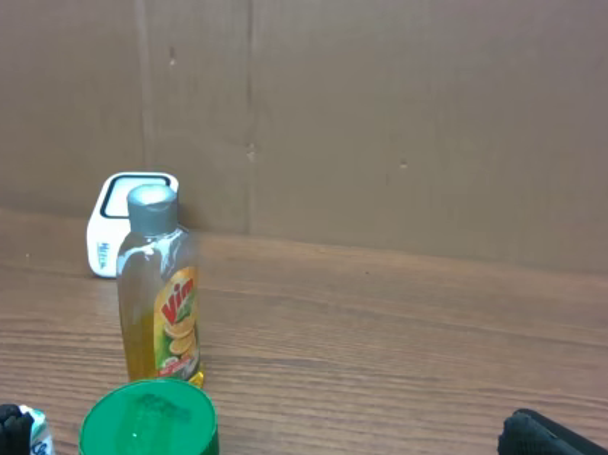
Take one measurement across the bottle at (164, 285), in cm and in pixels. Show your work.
Real size ≈ 5.1 cm
Edge pixels: (117, 288), (196, 284)
Apparent size = √((196 - 117)² + (288 - 284)²) = 79 px
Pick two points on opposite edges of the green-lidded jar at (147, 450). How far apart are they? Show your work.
Real size ≈ 6.2 cm
Edge pixels: (80, 450), (218, 450)
Apparent size = 218 - 80 = 138 px
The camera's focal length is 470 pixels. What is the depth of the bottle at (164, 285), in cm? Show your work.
Depth = focal length · real size / apparent size = 470 · 5.1 / 79 = 30.3 cm
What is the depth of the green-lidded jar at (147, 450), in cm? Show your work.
Depth = focal length · real size / apparent size = 470 · 6.2 / 138 = 21.1 cm
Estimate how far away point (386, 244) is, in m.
0.628
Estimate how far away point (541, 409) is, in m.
0.363
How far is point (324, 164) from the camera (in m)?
0.602
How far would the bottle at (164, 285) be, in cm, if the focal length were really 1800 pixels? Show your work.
Depth = focal length · real size / apparent size = 1800 · 5.1 / 79 = 116.2 cm
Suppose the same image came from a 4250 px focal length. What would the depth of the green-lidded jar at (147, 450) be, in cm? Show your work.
Depth = focal length · real size / apparent size = 4250 · 6.2 / 138 = 190.9 cm
